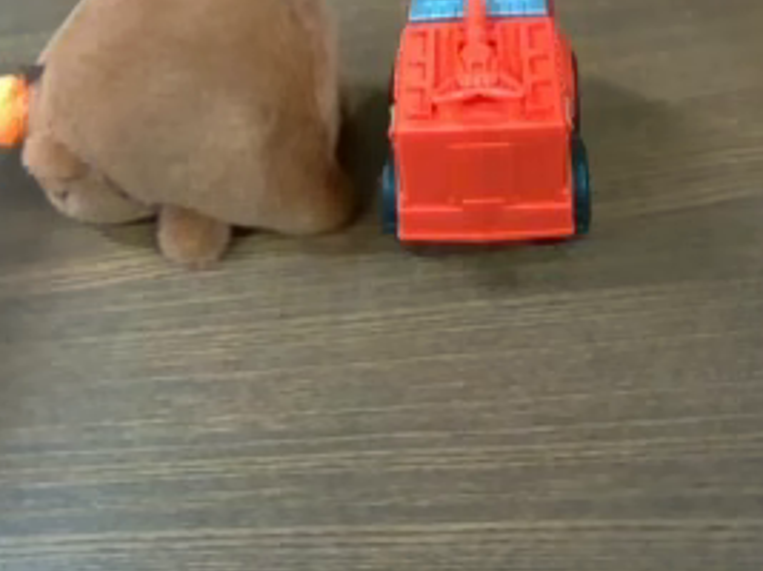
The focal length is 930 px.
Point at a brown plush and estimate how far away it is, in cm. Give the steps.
Pixel: (184, 107)
Edges: (29, 115), (339, 88)
Size in pixels = sqrt((339 - 29)**2 + (115 - 88)**2) = 311 px
Actual size ~ 9.7 cm
Distance from the camera = focal length * actual size / size in pixels = 930 * 9.7 / 311 = 29.0 cm
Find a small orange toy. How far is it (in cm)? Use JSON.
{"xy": [1, 101], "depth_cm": 31.1}
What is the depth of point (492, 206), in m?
0.258
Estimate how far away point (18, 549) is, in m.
0.245
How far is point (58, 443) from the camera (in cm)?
26.7
